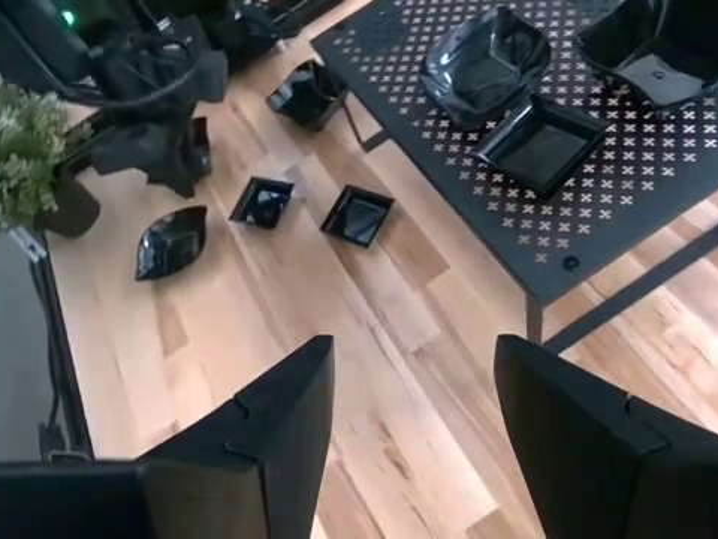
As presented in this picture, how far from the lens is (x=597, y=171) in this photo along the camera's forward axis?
11.91 inches

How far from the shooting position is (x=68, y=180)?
0.609 meters

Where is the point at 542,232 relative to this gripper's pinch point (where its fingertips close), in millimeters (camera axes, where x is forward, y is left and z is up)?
(187, -99, 41)

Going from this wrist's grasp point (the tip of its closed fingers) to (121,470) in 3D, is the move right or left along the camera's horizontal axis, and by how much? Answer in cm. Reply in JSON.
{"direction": "left", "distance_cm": 3.1}

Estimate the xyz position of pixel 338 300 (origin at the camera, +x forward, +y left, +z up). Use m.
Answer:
(0.492, 0.020, -0.031)

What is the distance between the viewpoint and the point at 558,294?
28.0cm

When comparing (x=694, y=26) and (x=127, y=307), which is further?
(x=127, y=307)

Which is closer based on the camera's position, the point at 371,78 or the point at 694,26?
the point at 694,26

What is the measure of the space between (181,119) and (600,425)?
0.461m

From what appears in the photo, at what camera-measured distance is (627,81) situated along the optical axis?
28.6cm

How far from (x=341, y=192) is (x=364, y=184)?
2.9cm

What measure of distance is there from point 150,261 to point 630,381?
494 mm

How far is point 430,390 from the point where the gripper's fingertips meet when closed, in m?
0.333

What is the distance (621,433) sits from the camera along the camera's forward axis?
6.1cm

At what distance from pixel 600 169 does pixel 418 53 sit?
0.595 ft

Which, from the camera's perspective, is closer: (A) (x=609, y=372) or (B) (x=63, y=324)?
(A) (x=609, y=372)

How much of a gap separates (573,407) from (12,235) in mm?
745

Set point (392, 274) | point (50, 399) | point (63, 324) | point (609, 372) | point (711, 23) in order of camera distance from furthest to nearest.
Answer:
point (63, 324) > point (50, 399) > point (392, 274) > point (609, 372) > point (711, 23)

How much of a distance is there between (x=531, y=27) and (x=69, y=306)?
1.900ft

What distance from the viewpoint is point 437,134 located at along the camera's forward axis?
35.3cm

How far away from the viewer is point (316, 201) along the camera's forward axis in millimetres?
556

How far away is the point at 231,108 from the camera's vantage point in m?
0.669

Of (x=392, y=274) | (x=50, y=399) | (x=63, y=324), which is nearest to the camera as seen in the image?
(x=392, y=274)

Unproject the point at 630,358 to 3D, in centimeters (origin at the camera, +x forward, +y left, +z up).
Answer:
(38.9, -22.3, -7.3)

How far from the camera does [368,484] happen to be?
16.02 inches

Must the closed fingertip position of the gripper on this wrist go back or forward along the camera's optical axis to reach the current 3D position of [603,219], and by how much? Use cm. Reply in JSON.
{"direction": "forward", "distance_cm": 17.9}

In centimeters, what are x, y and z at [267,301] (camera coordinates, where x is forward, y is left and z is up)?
(51.6, 9.7, -3.4)
